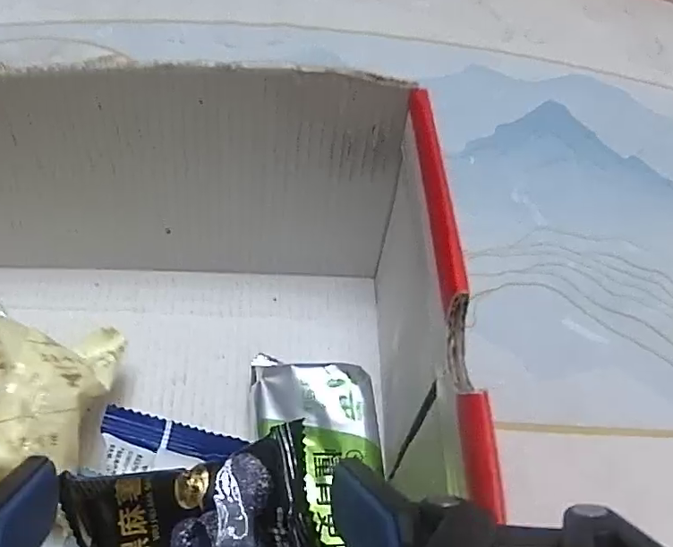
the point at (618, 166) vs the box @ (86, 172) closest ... The box @ (86, 172).
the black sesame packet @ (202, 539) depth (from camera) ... 161 mm.
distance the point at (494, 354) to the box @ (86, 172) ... 189 mm.
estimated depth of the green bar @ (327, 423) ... 235 mm.
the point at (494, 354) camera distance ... 290 mm.
